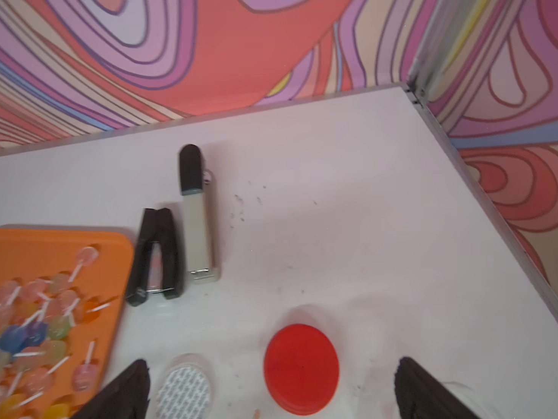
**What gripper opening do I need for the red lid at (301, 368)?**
6.6 cm

